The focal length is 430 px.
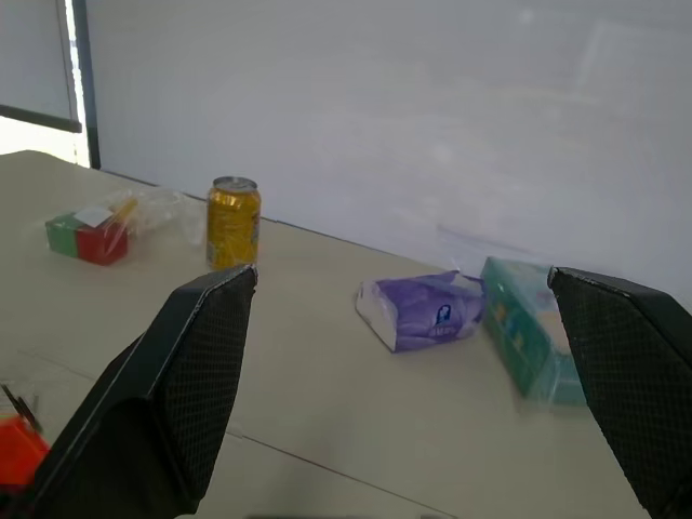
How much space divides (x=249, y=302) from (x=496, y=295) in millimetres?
440

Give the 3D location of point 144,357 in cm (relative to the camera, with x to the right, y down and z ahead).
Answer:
(-2.9, 1.4, 6.2)

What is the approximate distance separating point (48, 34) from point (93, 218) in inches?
25.18

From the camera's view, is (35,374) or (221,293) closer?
(221,293)

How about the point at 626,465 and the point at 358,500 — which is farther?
the point at 358,500

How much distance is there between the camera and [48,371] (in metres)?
0.341

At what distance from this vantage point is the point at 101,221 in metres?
0.482

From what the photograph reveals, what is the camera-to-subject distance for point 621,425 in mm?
75

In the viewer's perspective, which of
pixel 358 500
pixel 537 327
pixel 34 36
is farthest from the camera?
pixel 34 36

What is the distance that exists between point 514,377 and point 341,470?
0.702 ft

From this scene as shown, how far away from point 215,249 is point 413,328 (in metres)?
0.245

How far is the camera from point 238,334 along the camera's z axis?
8.8 centimetres

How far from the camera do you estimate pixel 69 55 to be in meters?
0.871

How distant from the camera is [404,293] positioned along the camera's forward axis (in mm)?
454

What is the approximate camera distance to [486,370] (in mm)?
440

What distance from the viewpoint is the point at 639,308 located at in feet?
0.231

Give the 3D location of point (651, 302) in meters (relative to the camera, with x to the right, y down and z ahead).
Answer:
(0.052, 0.007, 0.072)

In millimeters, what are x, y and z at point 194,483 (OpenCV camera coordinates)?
(-24, 36, 68)

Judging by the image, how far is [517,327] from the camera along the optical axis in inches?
17.41

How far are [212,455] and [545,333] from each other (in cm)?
38.9

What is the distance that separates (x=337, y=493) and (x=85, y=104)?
38.25 inches

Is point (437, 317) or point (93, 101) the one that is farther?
point (93, 101)

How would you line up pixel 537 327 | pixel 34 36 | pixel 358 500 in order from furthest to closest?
pixel 34 36, pixel 537 327, pixel 358 500
